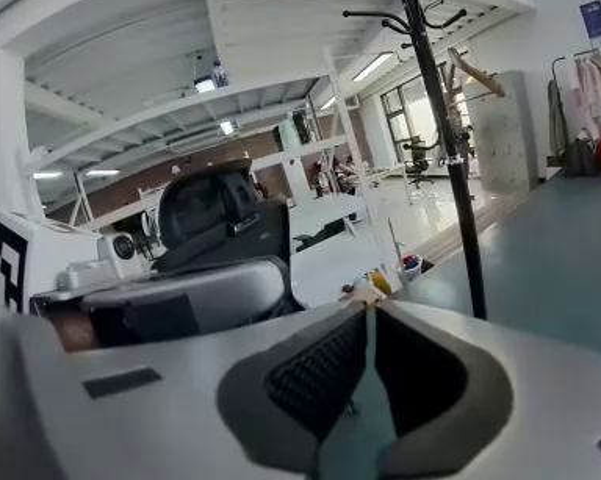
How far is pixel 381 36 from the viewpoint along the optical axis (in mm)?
2307

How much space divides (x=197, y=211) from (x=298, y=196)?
5.294 meters

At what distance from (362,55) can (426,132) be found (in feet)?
6.337

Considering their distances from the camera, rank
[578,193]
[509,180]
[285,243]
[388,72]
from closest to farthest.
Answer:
[285,243], [578,193], [509,180], [388,72]

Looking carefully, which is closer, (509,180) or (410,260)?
(410,260)

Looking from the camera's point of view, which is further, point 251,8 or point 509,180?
point 509,180

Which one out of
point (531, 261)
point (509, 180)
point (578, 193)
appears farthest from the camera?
point (509, 180)

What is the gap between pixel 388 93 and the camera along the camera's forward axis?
12.323 ft

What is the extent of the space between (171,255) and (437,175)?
4.917 metres

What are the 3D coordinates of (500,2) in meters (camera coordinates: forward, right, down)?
(1.174, 2.136, -2.701)

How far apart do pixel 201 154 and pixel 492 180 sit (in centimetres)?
567.5

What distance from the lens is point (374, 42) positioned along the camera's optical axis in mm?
2475

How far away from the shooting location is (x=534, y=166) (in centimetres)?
228.8

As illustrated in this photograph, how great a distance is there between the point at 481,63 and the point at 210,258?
4538 millimetres

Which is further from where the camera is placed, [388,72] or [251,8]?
[388,72]

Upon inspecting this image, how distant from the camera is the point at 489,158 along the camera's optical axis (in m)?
2.830

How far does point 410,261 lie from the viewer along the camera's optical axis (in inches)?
76.20

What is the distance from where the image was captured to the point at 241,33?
6.771 feet

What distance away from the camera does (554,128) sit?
1.706 m

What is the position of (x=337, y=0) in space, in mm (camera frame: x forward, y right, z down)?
(1689, 215, -2470)

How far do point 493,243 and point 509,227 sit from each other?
0.314m

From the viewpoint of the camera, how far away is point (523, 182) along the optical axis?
2404 millimetres

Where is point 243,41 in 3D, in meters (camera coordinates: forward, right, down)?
(2.233, -0.822, -2.242)
